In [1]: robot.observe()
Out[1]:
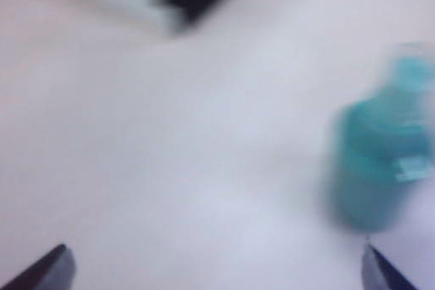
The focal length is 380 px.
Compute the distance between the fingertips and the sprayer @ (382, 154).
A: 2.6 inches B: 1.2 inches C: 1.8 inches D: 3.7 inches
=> D
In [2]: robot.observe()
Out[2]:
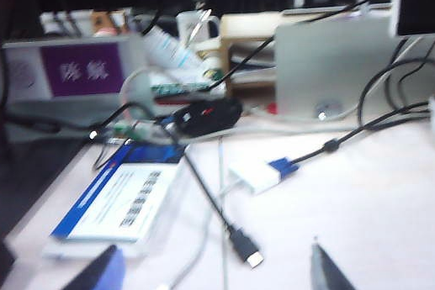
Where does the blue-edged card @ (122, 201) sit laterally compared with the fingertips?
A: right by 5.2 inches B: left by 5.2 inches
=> B
